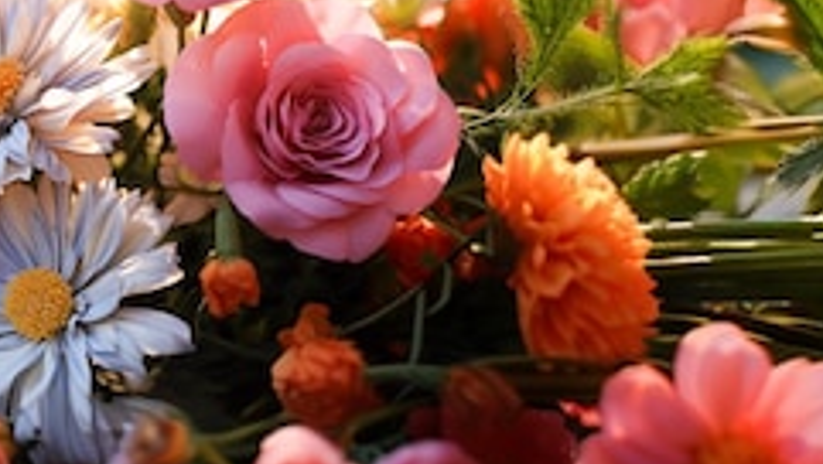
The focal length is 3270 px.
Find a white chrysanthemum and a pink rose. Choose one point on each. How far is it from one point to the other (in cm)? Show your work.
White chrysanthemum: at (46, 315), depth ≈ 72.0 cm
Pink rose: at (312, 124), depth ≈ 70.5 cm
Difference in the image plane ≈ 7.1 cm
Depth difference = 72.0 - 70.5 = 1.5 cm
Total distance = √(difference in the image plane² + depth difference²) = √(7.1² + 1.5²) = 7.3 cm
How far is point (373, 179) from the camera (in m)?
0.694
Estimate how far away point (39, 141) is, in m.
0.728
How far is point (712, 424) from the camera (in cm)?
64.6
